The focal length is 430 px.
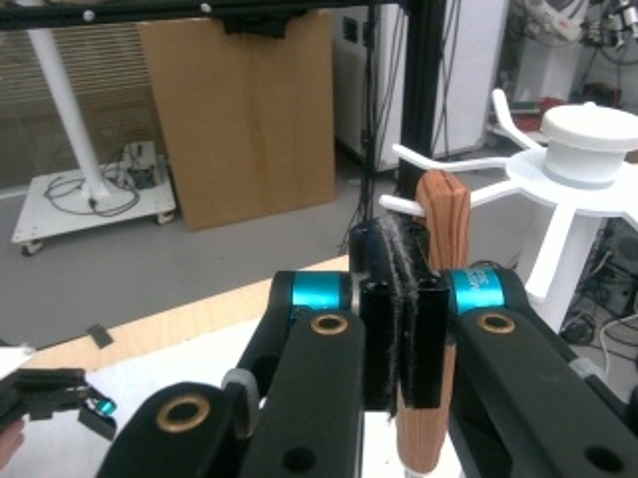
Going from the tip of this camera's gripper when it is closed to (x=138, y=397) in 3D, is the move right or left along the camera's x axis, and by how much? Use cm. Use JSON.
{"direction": "left", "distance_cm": 24.2}

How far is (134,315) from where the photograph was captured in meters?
1.570

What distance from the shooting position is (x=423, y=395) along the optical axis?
0.085m

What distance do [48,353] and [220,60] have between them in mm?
1310

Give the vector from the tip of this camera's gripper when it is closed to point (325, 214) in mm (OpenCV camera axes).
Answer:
(21, -126, 1969)

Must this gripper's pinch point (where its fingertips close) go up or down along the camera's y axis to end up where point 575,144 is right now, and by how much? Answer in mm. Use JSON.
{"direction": "up", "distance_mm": 31}

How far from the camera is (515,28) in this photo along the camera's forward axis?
245.7 centimetres

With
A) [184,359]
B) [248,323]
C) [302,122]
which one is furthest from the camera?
[302,122]

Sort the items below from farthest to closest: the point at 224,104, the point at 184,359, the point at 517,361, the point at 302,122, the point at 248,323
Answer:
the point at 302,122 → the point at 224,104 → the point at 248,323 → the point at 184,359 → the point at 517,361

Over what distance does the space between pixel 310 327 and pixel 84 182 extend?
2504mm

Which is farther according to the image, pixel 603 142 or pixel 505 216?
pixel 505 216

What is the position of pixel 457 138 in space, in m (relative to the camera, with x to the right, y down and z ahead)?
(0.779, -0.566, 2.393)

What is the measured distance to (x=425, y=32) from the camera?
3.834ft

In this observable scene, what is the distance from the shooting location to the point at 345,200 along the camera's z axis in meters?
2.179

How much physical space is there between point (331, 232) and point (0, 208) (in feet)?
5.566

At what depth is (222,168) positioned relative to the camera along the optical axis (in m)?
1.904

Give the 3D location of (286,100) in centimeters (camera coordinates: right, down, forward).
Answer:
(-13.6, -58.3, 182.8)

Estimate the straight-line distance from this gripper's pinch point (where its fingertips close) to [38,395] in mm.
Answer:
407

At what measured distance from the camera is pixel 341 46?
2142mm

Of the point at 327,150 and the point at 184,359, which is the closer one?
the point at 184,359

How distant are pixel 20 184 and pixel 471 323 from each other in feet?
9.310

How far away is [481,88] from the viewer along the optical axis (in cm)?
227.5

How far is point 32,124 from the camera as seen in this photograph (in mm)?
2258

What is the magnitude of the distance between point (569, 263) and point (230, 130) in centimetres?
181.1

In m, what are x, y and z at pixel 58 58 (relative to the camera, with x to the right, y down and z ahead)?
(-1.051, -0.731, 1.796)

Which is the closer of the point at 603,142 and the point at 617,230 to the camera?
the point at 603,142

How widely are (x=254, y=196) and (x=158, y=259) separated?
0.501 m
